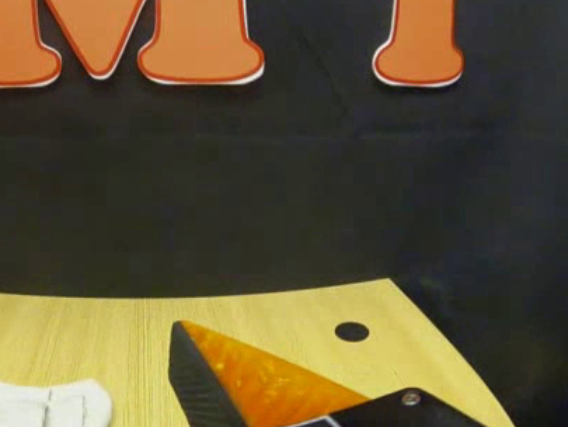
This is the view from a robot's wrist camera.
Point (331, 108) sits 0.589 meters from the camera.
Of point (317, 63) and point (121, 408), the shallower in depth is point (121, 408).
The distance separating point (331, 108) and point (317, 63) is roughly 0.070 meters.
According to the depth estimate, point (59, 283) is 0.627 meters from the camera.
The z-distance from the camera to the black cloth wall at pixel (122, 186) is 0.562 meters.
